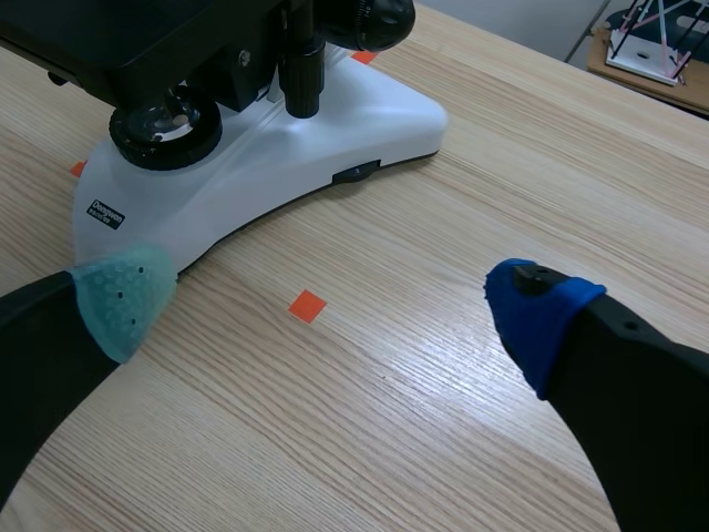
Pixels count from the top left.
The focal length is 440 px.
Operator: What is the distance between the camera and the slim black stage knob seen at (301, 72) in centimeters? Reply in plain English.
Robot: The slim black stage knob seen at (301, 72) lies at roughly 24.3 cm from the camera.
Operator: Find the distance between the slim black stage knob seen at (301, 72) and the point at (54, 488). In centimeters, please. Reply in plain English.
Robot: The slim black stage knob seen at (301, 72) and the point at (54, 488) sit about 26.8 cm from each other.
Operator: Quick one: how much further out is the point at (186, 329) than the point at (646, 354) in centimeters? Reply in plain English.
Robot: Subtracting the depth of the point at (646, 354) from that of the point at (186, 329) gives 21.5 cm.
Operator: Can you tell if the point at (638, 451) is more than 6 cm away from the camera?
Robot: yes
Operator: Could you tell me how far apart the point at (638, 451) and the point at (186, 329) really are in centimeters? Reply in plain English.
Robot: The distance of the point at (638, 451) from the point at (186, 329) is about 26.8 cm.
